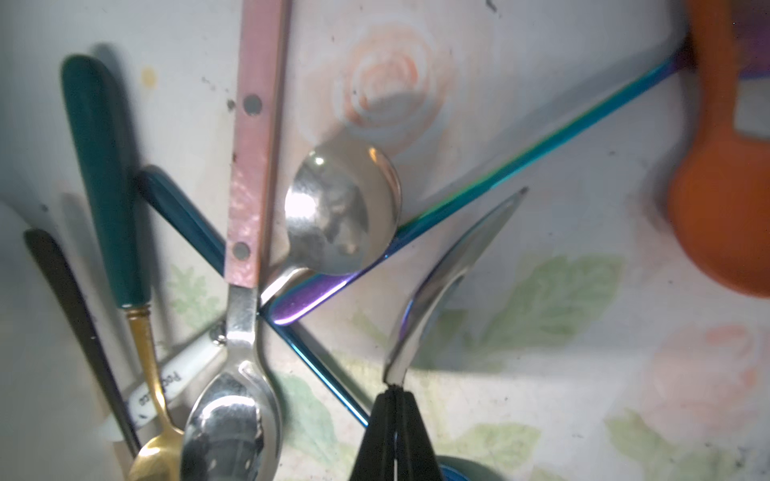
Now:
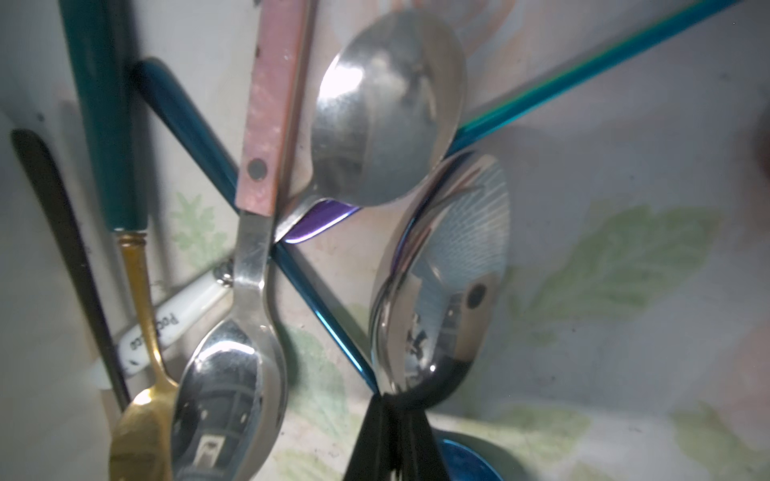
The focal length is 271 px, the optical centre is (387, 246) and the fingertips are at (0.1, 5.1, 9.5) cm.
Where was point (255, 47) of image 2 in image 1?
[232, 152]
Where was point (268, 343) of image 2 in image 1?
[262, 390]
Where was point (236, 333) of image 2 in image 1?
[231, 383]
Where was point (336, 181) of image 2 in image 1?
[309, 254]
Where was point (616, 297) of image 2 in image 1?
[549, 329]
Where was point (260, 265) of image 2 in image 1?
[249, 327]
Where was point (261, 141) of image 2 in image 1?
[243, 227]
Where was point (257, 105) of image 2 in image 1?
[237, 199]
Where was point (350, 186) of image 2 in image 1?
[320, 257]
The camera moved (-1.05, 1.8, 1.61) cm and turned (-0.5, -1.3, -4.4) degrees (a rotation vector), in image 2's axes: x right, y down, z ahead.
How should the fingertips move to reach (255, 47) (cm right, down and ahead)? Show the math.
In image 1: (232, 152)
Lens distortion: small
Without the rotation = (232, 152) rotated by (0.5, 1.3, 4.4) degrees = (247, 139)
Disparity in y = 139 - 47 = 92 px
Pixels from centre = 139 - 246 = -107 px
Depth = (focal length * move down - pixels from centre * move ahead) / disparity = (271 * 1.8 - (-107) * 1.61) / 92 = (487.8 - (-172.27)) / 92 = 660.07 / 92 = 7.2 cm
Right of the camera: about -3.5 cm
Down from the camera: about -4.9 cm
From the fingertips = (right, down, depth) - fingertips = (-3.5, -4.9, 7.2) - (0.1, 5.1, 9.5) = (-3.6, -10.0, -2.3) cm
Between the fingers? no
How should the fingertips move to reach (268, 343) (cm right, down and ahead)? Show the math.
In image 1: (262, 390)
Lens distortion: small, but non-square pixels can throw off triangulation
Depth: about 9.5 cm
Right of the camera: about -4.2 cm
Down from the camera: about 3.2 cm
From the fingertips = (right, down, depth) - fingertips = (-4.2, 3.2, 9.5) - (0.1, 5.1, 9.5) = (-4.3, -1.9, 0.0) cm
Between the fingers? maybe
